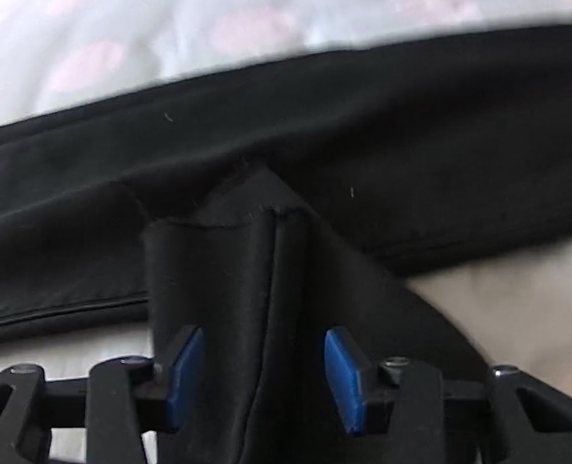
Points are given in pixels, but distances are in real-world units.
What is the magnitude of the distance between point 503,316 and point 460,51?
0.572 ft

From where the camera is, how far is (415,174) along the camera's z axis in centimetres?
26.0

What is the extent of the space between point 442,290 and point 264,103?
15.3cm

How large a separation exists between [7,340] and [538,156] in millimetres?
312

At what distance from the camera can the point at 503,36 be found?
29.7 cm

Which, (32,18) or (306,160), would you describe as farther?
(32,18)

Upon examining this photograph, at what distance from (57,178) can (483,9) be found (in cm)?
33.6

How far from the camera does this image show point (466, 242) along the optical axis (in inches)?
9.13

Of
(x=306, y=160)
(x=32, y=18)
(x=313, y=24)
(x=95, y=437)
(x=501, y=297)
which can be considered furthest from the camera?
(x=32, y=18)

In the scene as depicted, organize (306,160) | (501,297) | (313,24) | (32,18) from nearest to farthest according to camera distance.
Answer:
1. (501,297)
2. (306,160)
3. (313,24)
4. (32,18)

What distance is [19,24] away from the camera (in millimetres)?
492

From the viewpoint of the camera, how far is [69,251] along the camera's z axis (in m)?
0.260

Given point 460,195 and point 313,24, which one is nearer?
point 460,195

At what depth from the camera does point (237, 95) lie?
0.304 m

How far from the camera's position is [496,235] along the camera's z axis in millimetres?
231

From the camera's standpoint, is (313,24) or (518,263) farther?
(313,24)

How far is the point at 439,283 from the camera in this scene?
0.227 meters

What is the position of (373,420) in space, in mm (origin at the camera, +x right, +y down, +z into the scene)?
(17, 36, 90)

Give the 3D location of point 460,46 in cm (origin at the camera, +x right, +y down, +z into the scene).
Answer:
(11.4, -12.0, 29.6)

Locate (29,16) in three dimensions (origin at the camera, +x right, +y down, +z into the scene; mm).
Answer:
(-305, -256, 501)

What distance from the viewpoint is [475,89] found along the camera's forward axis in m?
0.276

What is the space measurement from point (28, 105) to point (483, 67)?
13.92 inches

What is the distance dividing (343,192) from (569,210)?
121 millimetres
